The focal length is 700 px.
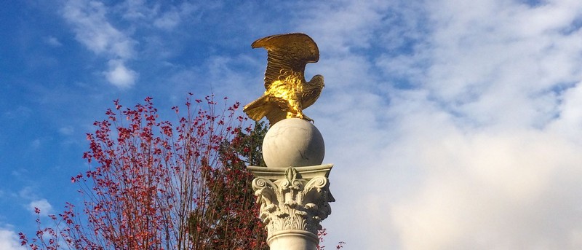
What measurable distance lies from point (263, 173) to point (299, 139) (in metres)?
0.66

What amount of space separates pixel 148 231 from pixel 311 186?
7.52m

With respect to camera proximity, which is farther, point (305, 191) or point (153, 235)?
point (153, 235)

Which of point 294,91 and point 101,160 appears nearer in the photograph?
point 294,91

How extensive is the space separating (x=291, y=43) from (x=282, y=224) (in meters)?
2.93

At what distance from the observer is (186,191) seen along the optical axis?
16484 mm

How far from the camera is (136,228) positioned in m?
15.7

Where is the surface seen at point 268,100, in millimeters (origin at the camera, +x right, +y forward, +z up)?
(-332, 10492, 370)

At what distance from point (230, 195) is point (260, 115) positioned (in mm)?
8516

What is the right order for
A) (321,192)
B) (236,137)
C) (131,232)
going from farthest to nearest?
(236,137)
(131,232)
(321,192)

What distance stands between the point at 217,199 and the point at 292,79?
7452mm

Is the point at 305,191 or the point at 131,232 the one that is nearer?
the point at 305,191

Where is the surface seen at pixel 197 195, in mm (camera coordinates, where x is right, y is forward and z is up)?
(-2233, 16766, -1686)

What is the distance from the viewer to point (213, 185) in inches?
674

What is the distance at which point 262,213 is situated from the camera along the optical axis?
946 centimetres

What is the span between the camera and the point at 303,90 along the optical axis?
409 inches

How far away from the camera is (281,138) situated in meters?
9.46

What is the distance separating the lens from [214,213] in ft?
58.6

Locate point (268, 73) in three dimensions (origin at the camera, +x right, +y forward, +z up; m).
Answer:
(-0.35, 10.59, 0.78)

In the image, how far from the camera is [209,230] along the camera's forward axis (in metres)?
17.1

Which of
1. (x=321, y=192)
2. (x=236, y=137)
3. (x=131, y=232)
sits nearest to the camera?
(x=321, y=192)

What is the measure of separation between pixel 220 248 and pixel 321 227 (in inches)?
370

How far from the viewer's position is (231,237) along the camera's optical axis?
18.6m
